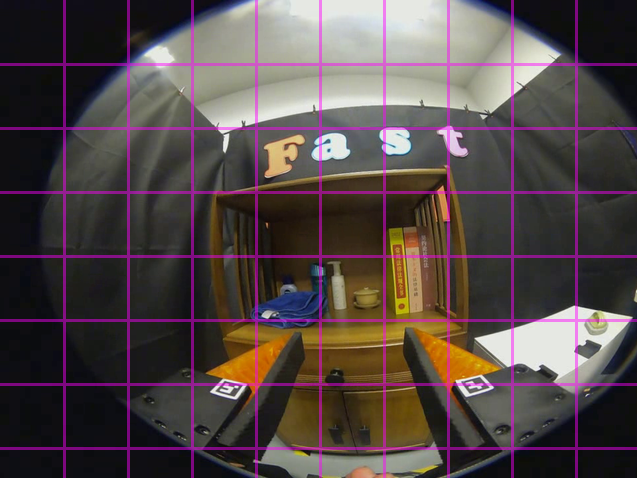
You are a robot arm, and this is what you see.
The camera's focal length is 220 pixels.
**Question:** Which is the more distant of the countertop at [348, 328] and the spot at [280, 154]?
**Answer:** It would be the spot at [280, 154].

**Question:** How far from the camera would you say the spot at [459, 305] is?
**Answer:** That's 37.6 cm.

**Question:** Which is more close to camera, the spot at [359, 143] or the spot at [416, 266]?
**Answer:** It looks like the spot at [416, 266] is nearer.

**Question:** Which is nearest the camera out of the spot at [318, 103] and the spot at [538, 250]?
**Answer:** Should be the spot at [538, 250].

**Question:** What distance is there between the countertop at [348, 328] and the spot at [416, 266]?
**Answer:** About 27.3 cm, straight-line.

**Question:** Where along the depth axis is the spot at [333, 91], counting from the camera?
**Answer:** That's 150.3 cm.

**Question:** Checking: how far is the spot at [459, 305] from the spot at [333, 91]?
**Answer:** 202.0 cm

